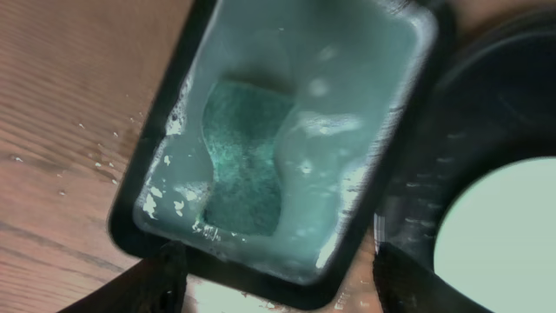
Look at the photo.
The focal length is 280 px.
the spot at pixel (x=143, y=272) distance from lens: 2.7 in
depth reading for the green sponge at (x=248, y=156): 9.3 in
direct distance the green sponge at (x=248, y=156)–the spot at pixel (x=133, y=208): 4.1 in
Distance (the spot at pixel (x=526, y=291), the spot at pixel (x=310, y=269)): 9.1 in
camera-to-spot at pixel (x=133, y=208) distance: 9.2 in
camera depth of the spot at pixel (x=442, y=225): 10.6 in
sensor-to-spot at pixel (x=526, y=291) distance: 11.4 in
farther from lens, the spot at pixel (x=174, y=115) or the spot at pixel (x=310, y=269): the spot at pixel (x=310, y=269)
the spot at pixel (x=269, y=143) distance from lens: 9.3 in
